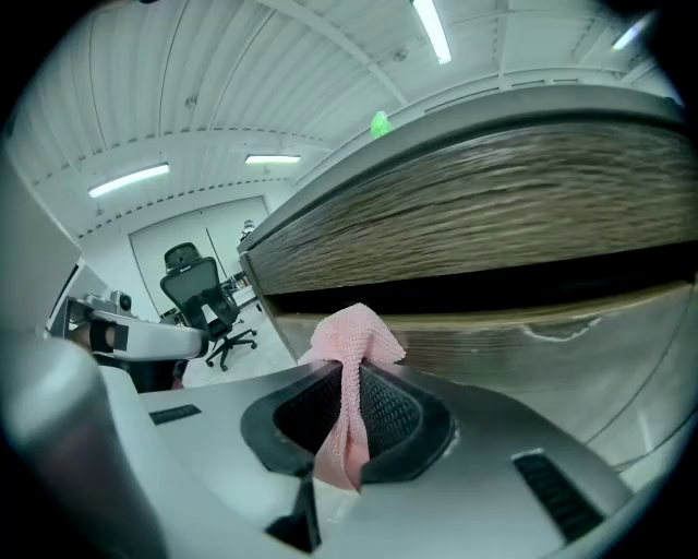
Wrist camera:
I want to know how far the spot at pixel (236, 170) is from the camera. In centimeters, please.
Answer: About 279.8 cm.
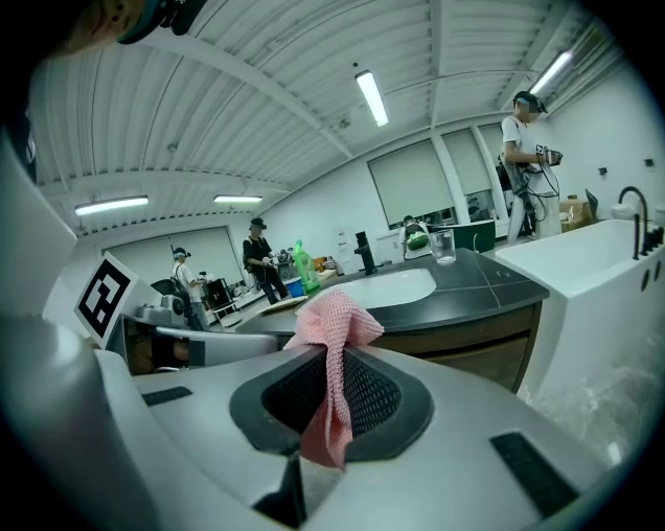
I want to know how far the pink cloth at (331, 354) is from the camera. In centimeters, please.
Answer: About 9.5 cm.
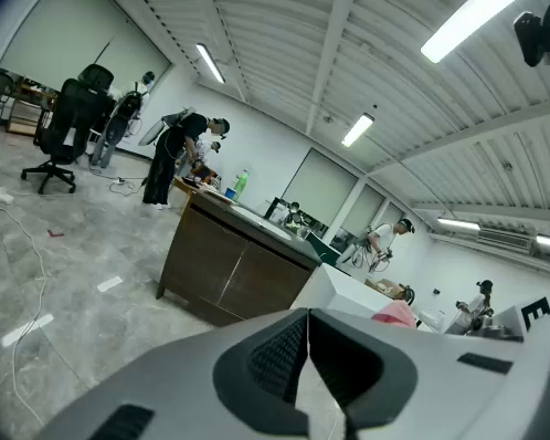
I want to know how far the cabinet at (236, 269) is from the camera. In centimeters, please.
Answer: About 90.0 cm.
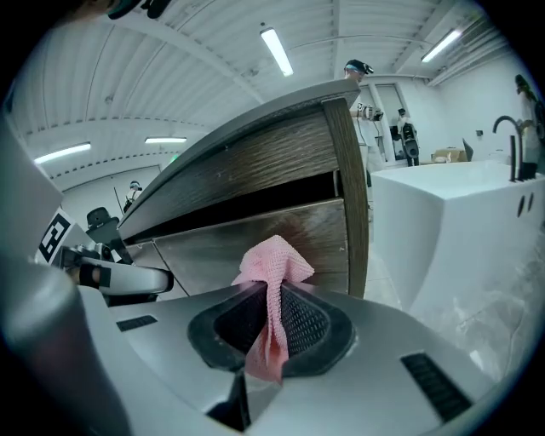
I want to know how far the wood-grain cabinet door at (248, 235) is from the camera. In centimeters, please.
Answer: About 14.0 cm.
